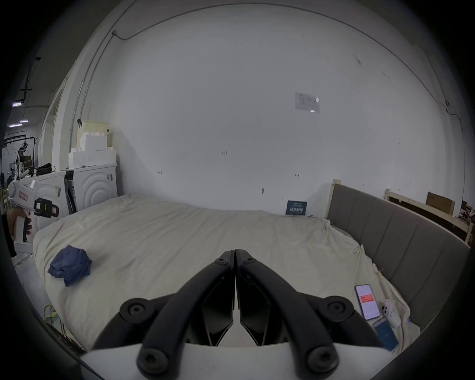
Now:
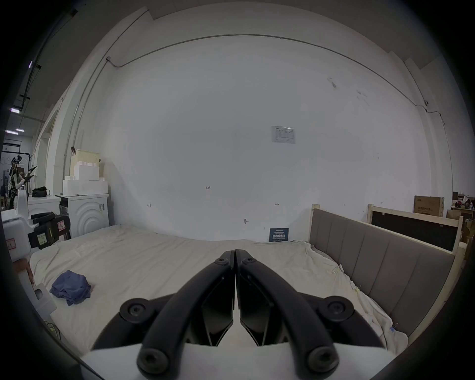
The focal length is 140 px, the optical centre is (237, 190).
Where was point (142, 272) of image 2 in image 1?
[150, 242]
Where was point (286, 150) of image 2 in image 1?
[309, 119]
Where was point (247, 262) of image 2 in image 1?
on the gripper
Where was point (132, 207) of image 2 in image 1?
[142, 175]
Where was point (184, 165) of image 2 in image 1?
[199, 129]
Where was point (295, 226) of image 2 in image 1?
[313, 200]
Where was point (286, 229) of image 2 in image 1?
[304, 203]
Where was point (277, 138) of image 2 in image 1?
[300, 106]
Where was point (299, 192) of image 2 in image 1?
[320, 164]
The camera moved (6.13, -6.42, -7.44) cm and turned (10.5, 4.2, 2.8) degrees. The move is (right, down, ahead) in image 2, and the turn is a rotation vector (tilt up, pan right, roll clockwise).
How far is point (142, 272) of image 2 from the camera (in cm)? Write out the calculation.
In image 1: (150, 242)
Lens distortion: too large to triangulate
Depth by eye ≈ 54.9 cm
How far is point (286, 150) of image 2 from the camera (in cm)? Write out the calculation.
In image 1: (309, 119)
Lens distortion: too large to triangulate
Depth by eye ≈ 118.3 cm
